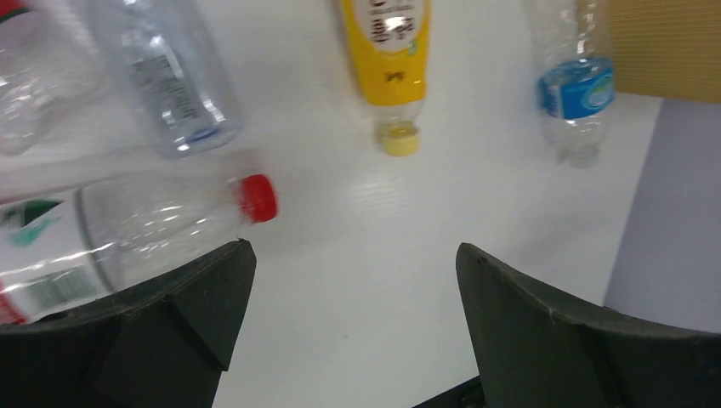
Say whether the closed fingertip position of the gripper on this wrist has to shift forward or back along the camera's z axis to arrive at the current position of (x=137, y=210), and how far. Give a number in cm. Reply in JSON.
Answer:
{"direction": "forward", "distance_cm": 4.9}

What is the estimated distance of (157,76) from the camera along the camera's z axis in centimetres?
22.4

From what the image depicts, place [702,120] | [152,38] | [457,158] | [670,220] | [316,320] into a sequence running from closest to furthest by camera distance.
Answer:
[152,38] → [316,320] → [457,158] → [702,120] → [670,220]

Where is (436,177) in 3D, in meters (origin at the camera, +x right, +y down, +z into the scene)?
(0.070, -0.031, 0.366)

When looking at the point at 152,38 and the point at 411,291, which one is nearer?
the point at 152,38

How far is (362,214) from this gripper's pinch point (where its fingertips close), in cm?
18.5

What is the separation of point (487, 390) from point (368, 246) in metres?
0.24

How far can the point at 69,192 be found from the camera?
0.19 metres

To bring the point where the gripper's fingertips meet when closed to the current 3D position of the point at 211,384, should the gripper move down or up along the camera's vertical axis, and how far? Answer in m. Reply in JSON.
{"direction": "down", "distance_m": 0.037}

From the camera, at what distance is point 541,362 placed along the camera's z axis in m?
0.08

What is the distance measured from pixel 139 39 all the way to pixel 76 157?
79 mm

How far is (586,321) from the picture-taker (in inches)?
2.77

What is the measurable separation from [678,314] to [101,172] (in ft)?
2.70

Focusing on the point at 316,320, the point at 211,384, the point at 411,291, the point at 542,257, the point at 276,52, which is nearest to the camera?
the point at 211,384

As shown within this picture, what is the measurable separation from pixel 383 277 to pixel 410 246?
4.2 cm

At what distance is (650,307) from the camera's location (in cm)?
64.8

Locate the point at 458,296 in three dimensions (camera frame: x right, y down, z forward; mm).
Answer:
(112, 106, 443)

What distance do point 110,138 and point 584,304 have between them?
10.05 inches

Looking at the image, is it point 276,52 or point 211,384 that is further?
point 276,52

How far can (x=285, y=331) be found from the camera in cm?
33.1

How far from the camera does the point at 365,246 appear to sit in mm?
347

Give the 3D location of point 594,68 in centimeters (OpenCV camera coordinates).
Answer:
(22.3, -13.6, 35.5)

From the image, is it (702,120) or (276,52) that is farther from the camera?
(702,120)

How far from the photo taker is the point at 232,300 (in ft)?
0.41

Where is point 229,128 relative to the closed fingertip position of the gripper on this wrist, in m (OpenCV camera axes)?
(-0.080, -0.066, 0.080)

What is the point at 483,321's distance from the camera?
0.11 meters

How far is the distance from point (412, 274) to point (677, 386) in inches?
13.71
